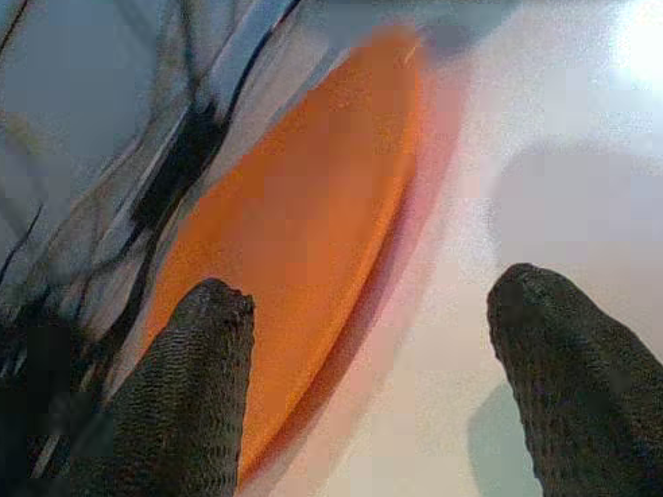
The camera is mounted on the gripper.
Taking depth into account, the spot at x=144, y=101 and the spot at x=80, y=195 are 4.7 in apart.
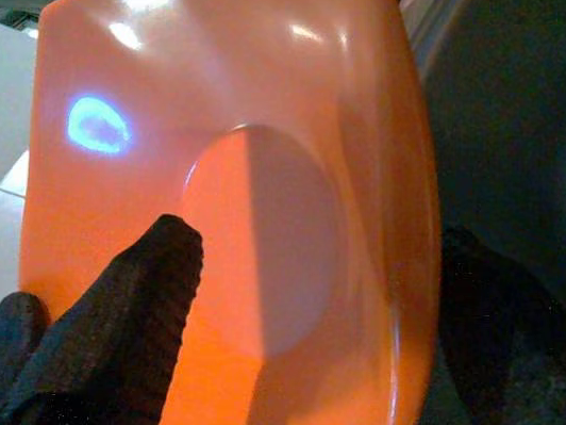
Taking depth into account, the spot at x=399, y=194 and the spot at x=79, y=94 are 7.2 in apart.
